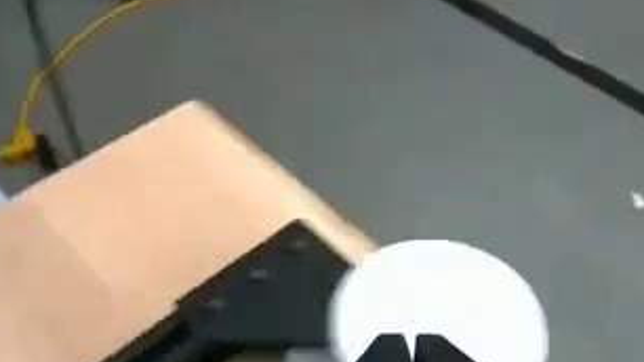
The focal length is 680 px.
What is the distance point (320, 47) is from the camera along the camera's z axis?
6.008ft

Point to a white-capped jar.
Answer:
(443, 312)

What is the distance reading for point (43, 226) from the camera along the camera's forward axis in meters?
0.305

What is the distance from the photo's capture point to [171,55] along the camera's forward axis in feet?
5.978

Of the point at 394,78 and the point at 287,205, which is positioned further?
the point at 394,78

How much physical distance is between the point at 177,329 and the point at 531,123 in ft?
4.851

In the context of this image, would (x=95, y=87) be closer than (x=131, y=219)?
No

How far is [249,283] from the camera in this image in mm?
269

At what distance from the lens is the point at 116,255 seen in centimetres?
29.1

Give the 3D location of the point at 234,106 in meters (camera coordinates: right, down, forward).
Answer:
(-0.206, -0.174, 1.662)

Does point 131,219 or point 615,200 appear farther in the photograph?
point 615,200

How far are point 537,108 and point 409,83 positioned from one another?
31.9 cm

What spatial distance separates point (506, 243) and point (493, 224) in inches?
2.14

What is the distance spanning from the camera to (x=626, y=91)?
5.528ft

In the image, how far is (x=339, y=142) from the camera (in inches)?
62.07

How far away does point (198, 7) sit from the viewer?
1982mm

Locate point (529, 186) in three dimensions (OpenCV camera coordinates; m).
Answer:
(0.452, 0.012, 1.473)

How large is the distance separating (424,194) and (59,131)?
0.865 meters
